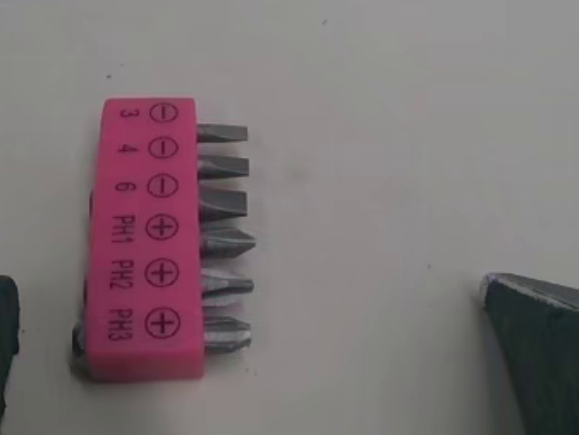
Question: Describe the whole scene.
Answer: A pink holder carrying six screwdriver bits lies on a plain, pale grey surface, with the bit tips pointing right. Its top is marked with black symbols and labels such as PH1, PH2 and PH3. Dark gripper fingers show at the left and right edges of the view.

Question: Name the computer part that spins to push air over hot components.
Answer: The cooling fan

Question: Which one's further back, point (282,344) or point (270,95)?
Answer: Point (270,95), it's more distant.

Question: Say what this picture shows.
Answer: The picture shows a pink holder with a row of metal screwdriver bits on a pale surface, between two dark gripper fingers.

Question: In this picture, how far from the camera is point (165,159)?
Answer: Around 10.3 centimeters.

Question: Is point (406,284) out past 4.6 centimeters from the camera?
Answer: Yes

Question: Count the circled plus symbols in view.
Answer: There are three circled plus symbols.

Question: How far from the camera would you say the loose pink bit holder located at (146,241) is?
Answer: It's roughly 9.4 centimeters from the lens.

